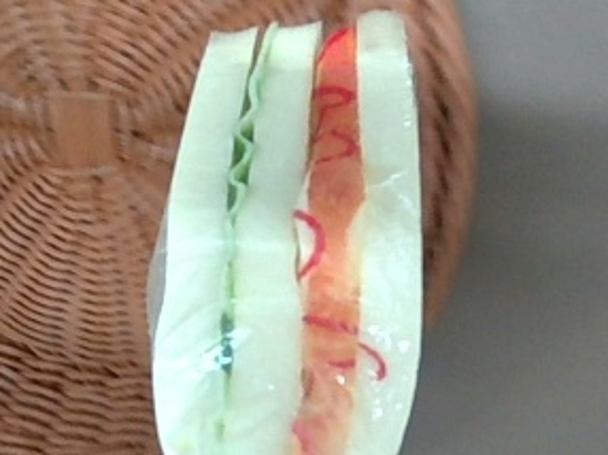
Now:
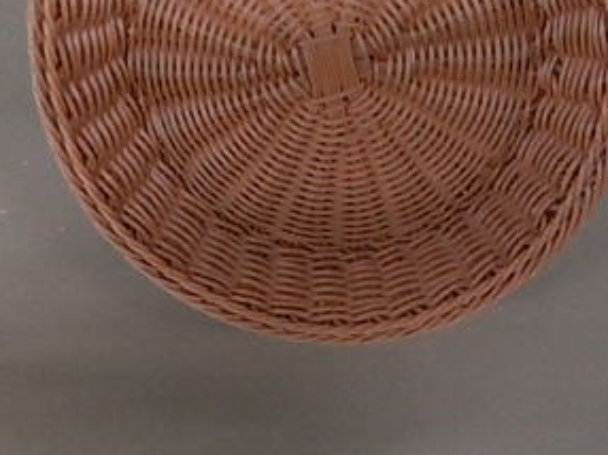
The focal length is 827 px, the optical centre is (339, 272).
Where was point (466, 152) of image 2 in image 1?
hidden
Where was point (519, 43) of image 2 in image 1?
hidden
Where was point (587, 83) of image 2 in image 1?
hidden
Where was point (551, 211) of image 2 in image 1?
hidden
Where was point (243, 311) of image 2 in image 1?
out of view
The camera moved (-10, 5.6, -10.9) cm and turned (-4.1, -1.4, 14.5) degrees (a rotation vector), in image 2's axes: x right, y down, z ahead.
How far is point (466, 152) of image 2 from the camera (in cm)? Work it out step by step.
In image 1: hidden, so can't triangulate
Depth by eye ≈ 45.1 cm
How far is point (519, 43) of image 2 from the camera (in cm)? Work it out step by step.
In image 1: hidden, so can't triangulate
Depth by eye ≈ 42.2 cm
